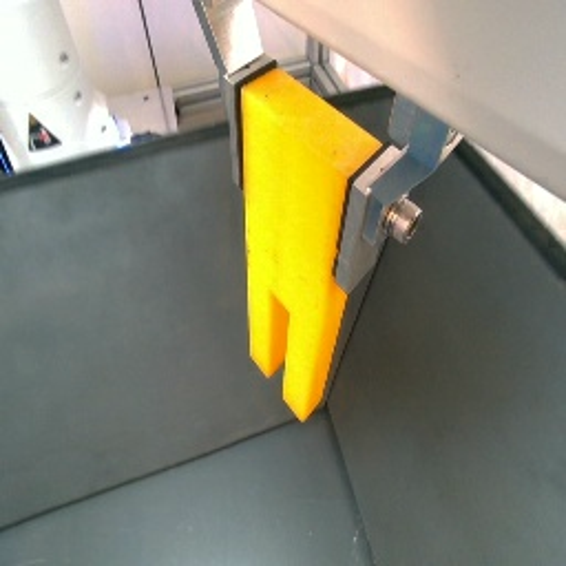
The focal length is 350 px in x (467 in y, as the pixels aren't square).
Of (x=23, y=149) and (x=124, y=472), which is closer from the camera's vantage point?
(x=124, y=472)

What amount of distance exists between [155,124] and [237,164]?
52.6cm

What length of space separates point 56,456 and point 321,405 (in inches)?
9.62

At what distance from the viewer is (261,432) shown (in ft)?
1.105

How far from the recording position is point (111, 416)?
307 mm

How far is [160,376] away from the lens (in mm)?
311

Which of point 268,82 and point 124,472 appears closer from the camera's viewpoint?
point 268,82

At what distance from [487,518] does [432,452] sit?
0.046 meters

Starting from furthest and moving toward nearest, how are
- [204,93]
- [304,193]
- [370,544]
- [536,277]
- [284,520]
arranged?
[204,93], [284,520], [370,544], [536,277], [304,193]

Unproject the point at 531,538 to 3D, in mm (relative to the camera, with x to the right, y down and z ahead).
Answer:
(158, 117, 212)

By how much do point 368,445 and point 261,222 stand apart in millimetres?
210

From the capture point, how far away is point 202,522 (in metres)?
0.304

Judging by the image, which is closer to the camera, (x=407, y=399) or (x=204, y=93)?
(x=407, y=399)

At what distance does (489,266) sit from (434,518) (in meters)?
0.148

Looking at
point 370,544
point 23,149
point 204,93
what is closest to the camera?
point 370,544

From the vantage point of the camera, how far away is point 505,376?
0.241 m

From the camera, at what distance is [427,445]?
0.266 meters

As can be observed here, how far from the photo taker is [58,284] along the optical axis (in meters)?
0.289

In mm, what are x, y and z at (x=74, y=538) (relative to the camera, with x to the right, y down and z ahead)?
(-178, 167, 302)

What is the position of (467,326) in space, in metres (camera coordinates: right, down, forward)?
(0.148, 0.024, 0.266)

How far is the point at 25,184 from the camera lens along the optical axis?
0.278 metres

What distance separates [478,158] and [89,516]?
41.6 cm

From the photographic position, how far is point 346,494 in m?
0.311
